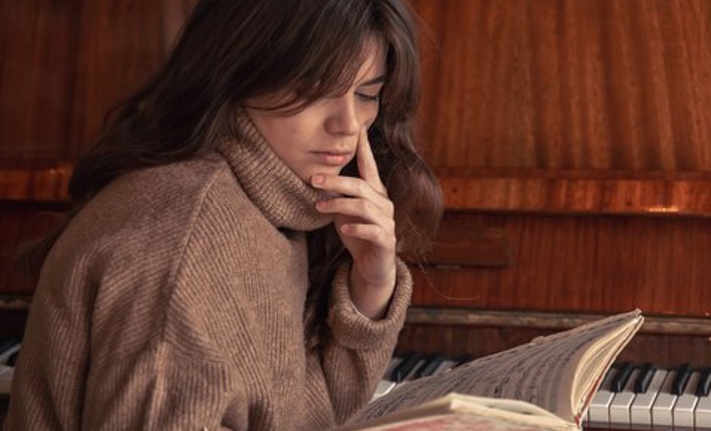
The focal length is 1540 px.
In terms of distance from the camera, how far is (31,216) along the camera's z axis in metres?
2.86

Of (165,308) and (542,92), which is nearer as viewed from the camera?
(165,308)

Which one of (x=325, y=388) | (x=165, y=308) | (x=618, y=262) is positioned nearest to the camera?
(x=165, y=308)

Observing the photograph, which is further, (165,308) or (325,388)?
(325,388)

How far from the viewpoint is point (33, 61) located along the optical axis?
113 inches

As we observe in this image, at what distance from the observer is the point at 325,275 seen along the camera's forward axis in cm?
219

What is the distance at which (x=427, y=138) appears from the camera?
2.74 m

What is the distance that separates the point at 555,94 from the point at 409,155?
59 cm

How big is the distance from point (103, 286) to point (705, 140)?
50.6 inches

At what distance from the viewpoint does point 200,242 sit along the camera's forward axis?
1741mm

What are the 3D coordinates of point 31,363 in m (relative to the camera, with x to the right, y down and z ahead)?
(-0.38, 0.17, 1.81)

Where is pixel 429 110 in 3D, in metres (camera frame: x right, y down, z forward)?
(0.13, -0.19, 2.75)

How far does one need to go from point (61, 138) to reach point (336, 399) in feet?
3.16

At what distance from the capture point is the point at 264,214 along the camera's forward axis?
6.33ft

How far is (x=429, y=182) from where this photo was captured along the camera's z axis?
221cm

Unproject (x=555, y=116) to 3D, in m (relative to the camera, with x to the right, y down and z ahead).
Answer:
(0.35, -0.17, 2.68)

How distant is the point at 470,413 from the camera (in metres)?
1.43

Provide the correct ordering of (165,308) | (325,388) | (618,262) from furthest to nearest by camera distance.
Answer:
(618,262), (325,388), (165,308)

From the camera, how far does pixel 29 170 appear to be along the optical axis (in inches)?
112

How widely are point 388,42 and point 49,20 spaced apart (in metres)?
1.12

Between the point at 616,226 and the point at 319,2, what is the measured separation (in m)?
0.95

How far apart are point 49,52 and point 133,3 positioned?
19 cm
